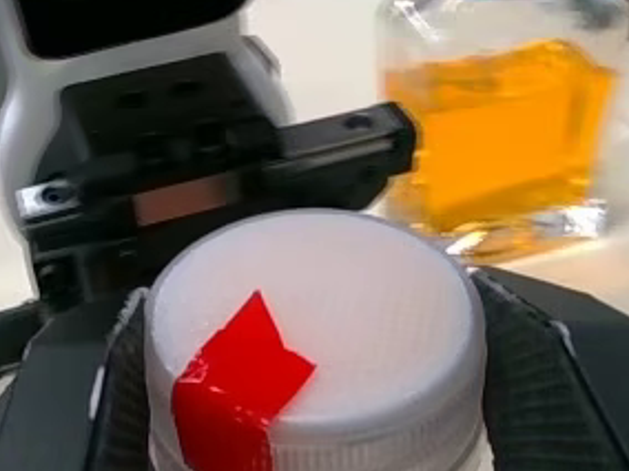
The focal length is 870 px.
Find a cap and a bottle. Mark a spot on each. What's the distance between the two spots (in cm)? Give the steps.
Cap: at (317, 348), depth: about 8.5 cm
Bottle: at (499, 60), depth: about 34.9 cm
Difference in the image plane: about 13.0 cm
Depth difference = 34.9 - 8.5 = 26.4 cm
Distance = sqrt(difference in the image plane^2 + depth difference^2) = sqrt(13.0^2 + 26.4^2) = 29.4 cm
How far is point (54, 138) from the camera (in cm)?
16.0
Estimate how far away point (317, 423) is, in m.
0.078
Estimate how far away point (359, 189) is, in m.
0.165
